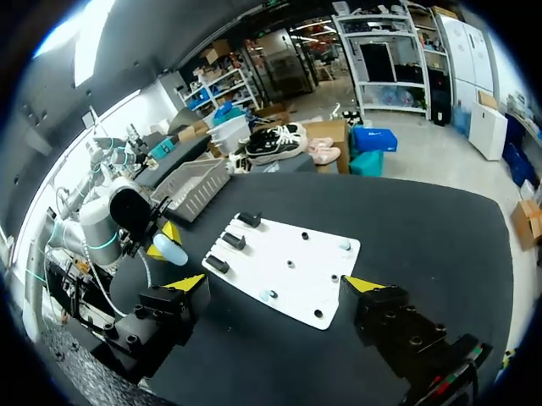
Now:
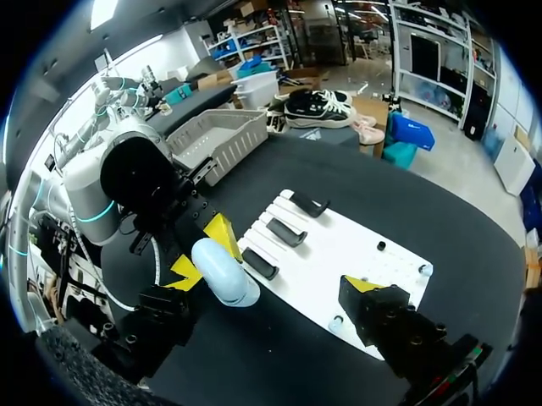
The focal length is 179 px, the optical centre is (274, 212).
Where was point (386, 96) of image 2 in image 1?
[346, 113]
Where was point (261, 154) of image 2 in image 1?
[224, 192]
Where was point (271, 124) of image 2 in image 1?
[240, 166]
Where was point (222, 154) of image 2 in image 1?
[194, 196]
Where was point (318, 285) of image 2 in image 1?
[258, 272]
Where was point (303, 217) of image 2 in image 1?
[247, 229]
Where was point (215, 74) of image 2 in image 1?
[192, 126]
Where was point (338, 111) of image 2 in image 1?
[289, 142]
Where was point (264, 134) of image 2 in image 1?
[226, 176]
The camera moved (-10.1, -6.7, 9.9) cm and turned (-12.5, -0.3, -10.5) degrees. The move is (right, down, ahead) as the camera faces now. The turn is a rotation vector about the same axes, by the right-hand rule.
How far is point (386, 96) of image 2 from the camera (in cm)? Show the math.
Same point in image 1: (346, 113)
Lens distortion: too large to triangulate
Estimated depth ≈ 106.7 cm
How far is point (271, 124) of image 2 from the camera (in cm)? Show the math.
Same point in image 1: (240, 166)
Lens distortion: too large to triangulate
Estimated depth ≈ 78.9 cm
